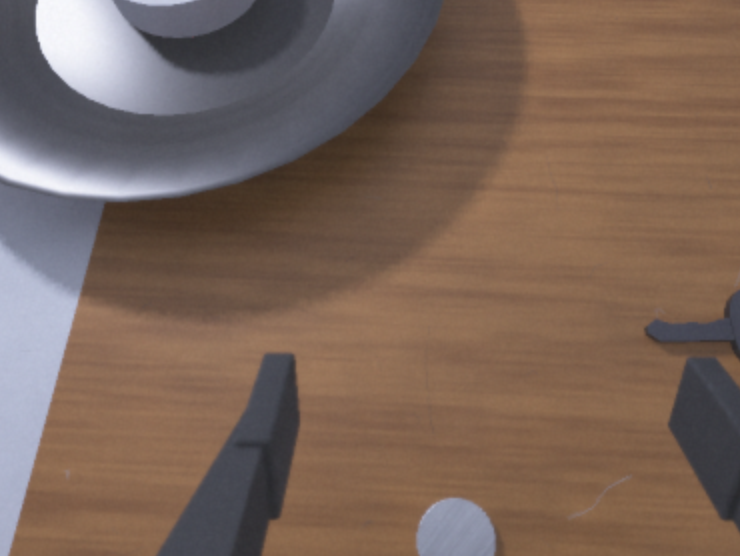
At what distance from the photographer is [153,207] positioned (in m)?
0.189

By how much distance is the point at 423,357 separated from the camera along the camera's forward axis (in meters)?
0.166

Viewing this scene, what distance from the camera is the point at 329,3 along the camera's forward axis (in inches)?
8.18

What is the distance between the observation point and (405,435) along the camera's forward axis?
0.160 meters

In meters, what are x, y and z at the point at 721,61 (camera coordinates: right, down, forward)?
(0.123, -0.076, 0.193)

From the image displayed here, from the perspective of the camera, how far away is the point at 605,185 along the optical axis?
18.1 centimetres

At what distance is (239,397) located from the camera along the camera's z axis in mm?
167

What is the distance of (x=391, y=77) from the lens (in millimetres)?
174

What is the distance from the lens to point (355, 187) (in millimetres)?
186

